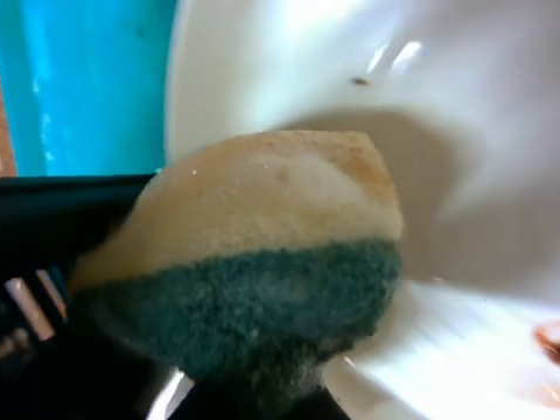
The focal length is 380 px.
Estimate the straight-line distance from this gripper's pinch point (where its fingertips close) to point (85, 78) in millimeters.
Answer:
172

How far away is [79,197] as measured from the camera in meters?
0.069

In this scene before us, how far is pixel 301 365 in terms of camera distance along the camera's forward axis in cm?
7.1

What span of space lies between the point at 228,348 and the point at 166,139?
0.126m

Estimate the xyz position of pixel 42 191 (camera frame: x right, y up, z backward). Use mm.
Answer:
(-44, 3, -68)

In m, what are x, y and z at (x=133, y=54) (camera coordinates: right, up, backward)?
(-0.066, 0.071, -0.167)

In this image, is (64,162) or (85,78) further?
(64,162)

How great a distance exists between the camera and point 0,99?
0.267m

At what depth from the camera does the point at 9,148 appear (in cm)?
28.3

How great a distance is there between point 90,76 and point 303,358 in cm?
18.5

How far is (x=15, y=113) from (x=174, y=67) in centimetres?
14.8

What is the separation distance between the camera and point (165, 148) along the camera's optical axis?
17.4 cm

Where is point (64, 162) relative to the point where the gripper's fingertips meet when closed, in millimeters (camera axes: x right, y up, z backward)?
(-132, 65, -138)

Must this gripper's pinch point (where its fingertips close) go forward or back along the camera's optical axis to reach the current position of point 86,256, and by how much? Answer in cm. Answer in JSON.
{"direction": "back", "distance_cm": 2.2}

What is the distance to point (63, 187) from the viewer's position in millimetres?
72

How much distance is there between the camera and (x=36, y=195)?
0.215 feet

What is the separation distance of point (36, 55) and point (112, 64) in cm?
7.4

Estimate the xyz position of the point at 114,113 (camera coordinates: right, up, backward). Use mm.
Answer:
(-84, 49, -188)

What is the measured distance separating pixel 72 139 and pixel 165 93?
0.092 m

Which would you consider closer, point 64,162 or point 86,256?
point 86,256

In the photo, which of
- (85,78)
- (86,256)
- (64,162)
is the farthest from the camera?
(64,162)

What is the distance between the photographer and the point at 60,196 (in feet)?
0.222

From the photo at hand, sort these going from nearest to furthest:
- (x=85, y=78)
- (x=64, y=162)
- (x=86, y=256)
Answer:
(x=86, y=256) < (x=85, y=78) < (x=64, y=162)

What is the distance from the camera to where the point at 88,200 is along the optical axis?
7.0cm

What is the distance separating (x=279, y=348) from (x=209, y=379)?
0.045 feet

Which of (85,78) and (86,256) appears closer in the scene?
(86,256)
